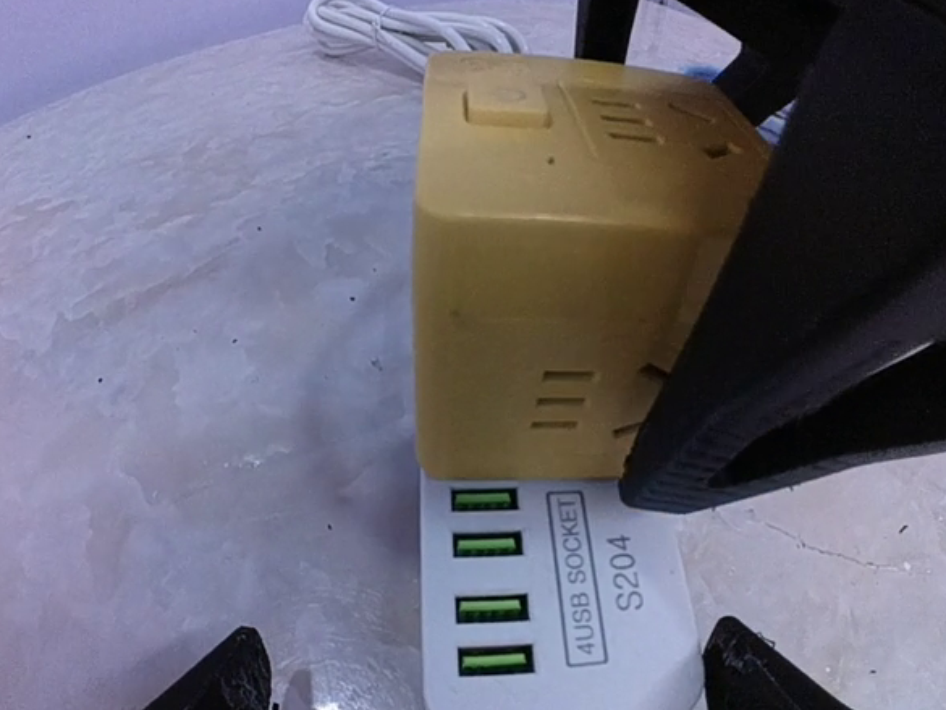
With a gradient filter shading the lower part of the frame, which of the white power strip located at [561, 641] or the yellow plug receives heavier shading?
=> The white power strip.
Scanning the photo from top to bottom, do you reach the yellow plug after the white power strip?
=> No.
